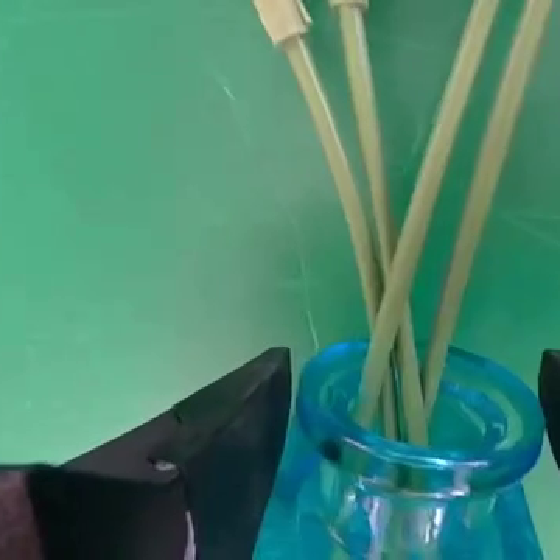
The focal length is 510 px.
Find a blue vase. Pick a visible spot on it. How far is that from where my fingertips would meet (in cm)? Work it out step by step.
Where the fingertips would meet: at (401, 373), depth ≈ 11.0 cm
Blue vase: at (378, 498), depth ≈ 9.6 cm
Ahead = object depth − fingertip depth = 9.6 − 11.0 = -1.4 cm
Right of the fingertips ≈ -0.6 cm
Down from the fingertips ≈ 2.2 cm
Total distance = √(ahead² + right² + down²) = √((-1.4)² + (-0.6)² + 2.2²) = 2.7 cm
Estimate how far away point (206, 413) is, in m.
0.074
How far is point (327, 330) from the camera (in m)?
0.134
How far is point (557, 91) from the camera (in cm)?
11.5
